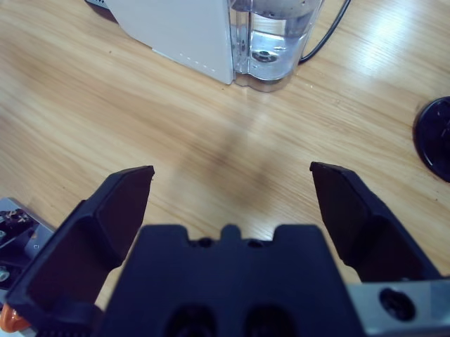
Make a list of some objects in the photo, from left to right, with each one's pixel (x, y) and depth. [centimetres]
white coffee machine: [257, 44]; 19.6 cm
black round object: [432, 126]; 24.0 cm

